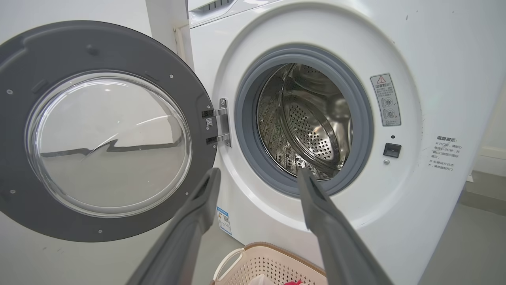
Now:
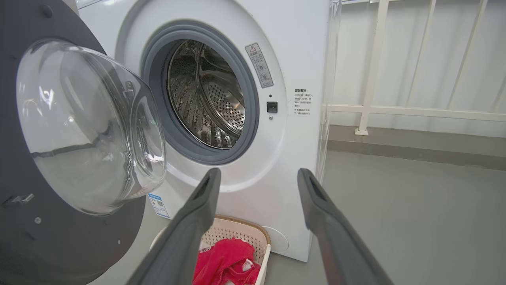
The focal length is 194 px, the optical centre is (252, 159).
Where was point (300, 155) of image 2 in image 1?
[425, 217]
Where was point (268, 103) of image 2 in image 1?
[387, 144]
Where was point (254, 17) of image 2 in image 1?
[397, 45]
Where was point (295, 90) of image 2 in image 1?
[438, 137]
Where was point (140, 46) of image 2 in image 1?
[243, 68]
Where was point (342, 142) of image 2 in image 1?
hidden
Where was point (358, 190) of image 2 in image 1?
[457, 252]
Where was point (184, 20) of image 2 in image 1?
[299, 44]
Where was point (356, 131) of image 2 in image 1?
hidden
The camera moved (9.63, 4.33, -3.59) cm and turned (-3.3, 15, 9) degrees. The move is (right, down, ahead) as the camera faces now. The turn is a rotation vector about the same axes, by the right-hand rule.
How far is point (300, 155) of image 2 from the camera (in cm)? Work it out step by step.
Match in image 1: (425, 217)
Lens distortion: too large to triangulate
Estimated depth ≈ 40.6 cm
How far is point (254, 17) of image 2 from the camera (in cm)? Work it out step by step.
Match in image 1: (397, 45)
Lens distortion: too large to triangulate
Estimated depth ≈ 32.2 cm
